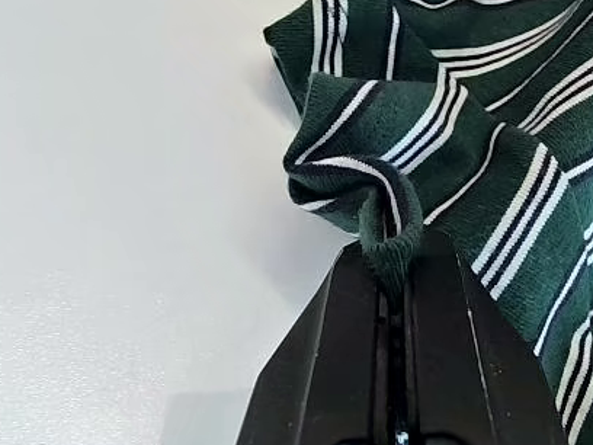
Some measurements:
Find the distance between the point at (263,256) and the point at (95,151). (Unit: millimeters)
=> In the real scene, the point at (263,256) and the point at (95,151) are separated by 63 mm, point to point.
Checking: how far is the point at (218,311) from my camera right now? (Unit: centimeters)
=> Seen from the camera, the point at (218,311) lies at a depth of 13.6 cm.
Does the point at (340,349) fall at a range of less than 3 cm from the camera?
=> no
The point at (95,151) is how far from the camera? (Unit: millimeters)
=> The range from the camera to the point at (95,151) is 151 mm.
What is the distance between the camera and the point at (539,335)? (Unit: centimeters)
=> The depth of the point at (539,335) is 9.8 cm.
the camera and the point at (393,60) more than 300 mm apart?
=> no
